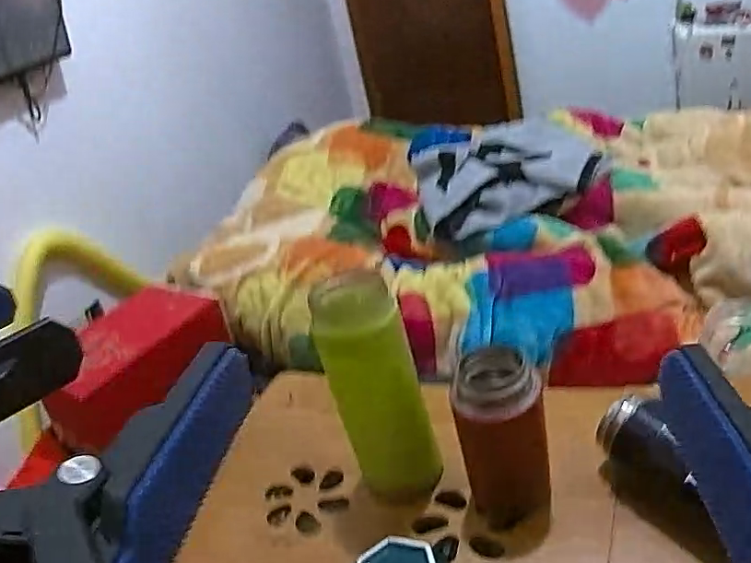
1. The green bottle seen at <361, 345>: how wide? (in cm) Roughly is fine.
~6 cm
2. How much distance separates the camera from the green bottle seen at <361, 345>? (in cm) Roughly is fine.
~35 cm
